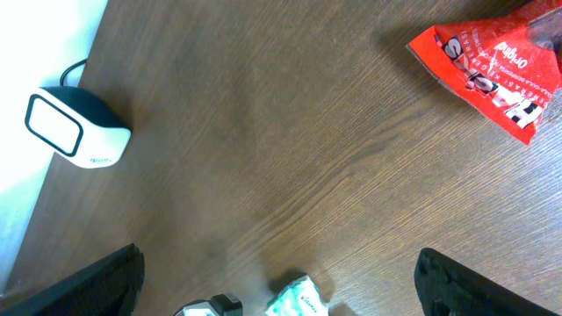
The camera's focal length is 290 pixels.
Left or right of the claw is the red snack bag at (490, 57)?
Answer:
Right
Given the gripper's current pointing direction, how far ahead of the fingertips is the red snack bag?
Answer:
149 millimeters
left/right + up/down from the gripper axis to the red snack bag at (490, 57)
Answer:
Right by 155 millimeters / up by 52 millimeters
